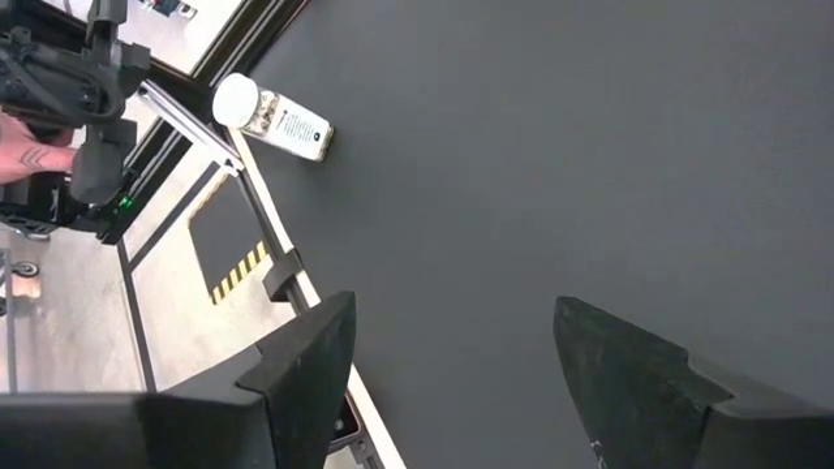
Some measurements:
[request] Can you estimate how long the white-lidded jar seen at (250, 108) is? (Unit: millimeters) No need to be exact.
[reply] 110
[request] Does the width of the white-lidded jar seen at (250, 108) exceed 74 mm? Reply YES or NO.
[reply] NO.
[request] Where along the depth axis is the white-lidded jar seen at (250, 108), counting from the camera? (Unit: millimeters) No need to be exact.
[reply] 355
